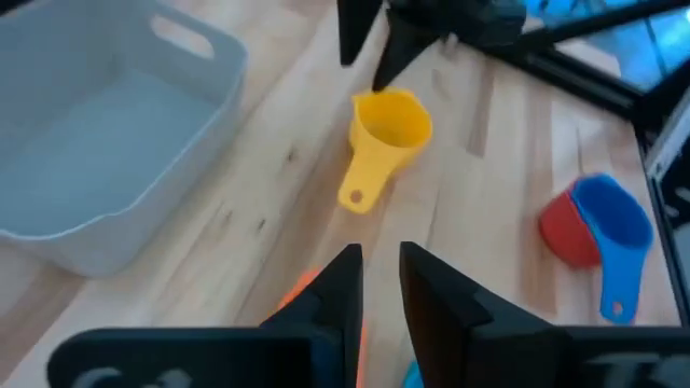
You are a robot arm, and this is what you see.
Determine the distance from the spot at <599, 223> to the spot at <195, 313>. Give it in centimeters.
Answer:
37.5 cm
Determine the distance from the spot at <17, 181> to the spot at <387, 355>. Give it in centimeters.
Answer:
29.5 cm
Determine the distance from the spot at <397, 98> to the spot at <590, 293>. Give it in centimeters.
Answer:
26.5 cm
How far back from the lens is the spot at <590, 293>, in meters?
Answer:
0.332 m
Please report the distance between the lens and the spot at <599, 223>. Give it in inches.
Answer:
13.6 in
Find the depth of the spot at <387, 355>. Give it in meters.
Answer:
0.254 m
